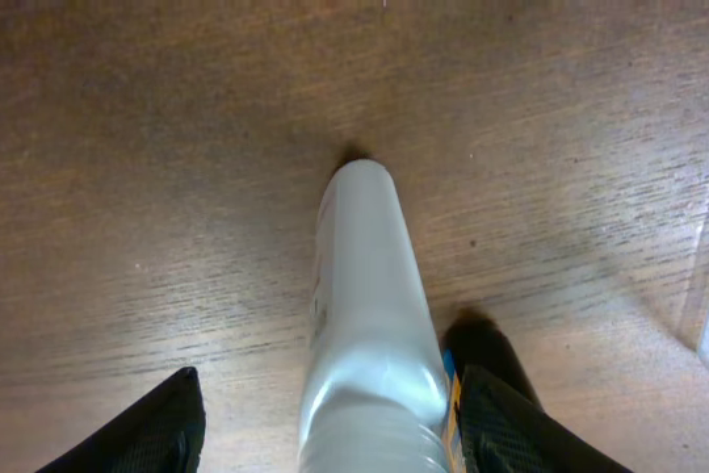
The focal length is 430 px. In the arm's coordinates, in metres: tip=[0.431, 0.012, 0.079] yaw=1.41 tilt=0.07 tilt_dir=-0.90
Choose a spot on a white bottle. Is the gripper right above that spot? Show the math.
White bottle: at (376, 389)
Going straight down, the gripper lands at: (329, 388)
Offset right in the image ≈ 0.010 m
Offset up in the image ≈ 0.009 m
Image right, in the arm's axes = (cos(yaw), sin(yaw)) = (cos(1.41), sin(1.41)) = (0.160, 0.987)
Image up, in the arm's axes = (-sin(yaw), cos(yaw)) = (-0.987, 0.160)
Move = offset right × image right + offset up × image up = 0.010 × (0.160, 0.987) + 0.009 × (-0.987, 0.160) = (-0.007, 0.011) m
Goal = tip + move = (0.431, 0.012) + (-0.007, 0.011) = (0.424, 0.023) m
Distance to move = √((-0.007)² + 0.011²) = 0.013 m
Lined up (within 0.02 m)? 0.013 < 0.02, so yes
